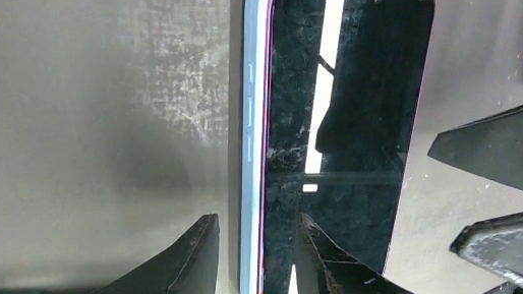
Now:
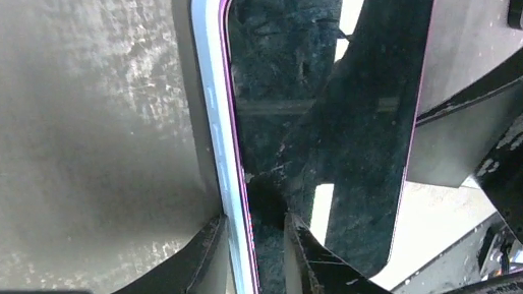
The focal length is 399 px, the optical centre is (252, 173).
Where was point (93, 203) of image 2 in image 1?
[158, 161]
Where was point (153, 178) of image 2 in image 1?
[207, 151]
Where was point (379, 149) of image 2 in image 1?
moved
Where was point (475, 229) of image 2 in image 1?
[500, 287]
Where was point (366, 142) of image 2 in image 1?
moved
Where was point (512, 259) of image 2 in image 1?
out of view
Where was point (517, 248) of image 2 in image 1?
out of view
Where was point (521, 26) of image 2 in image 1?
out of view
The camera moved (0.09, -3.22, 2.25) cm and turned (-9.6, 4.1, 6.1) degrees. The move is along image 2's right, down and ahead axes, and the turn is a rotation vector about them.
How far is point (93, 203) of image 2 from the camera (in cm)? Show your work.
In image 1: (158, 161)
Lens distortion: small
Corrected for the turn = (158, 161) rotated by (9.6, -4.1, -6.1) degrees = (121, 104)
Parallax in y = 104 - 203 = -99 px
Pixels from centre = 104 - 173 = -69 px
Depth = (focal length * move down - pixels from centre * move ahead) / parallax = (399 * (-3.22) - (-69) * 2.25) / (-99) = (-1284.78 - (-155.25)) / (-99) = -1129.53 / (-99) = 11.4 cm
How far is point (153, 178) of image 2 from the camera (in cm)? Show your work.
In image 1: (207, 151)
Lens distortion: small
Corrected for the turn = (207, 151) rotated by (9.6, -4.1, -6.1) degrees = (171, 89)
Parallax in y = 89 - 178 = -89 px
Pixels from centre = 89 - 173 = -84 px
Depth = (focal length * move down - pixels from centre * move ahead) / parallax = (399 * (-3.22) - (-84) * 2.25) / (-89) = (-1284.78 - (-189)) / (-89) = -1095.78 / (-89) = 12.3 cm
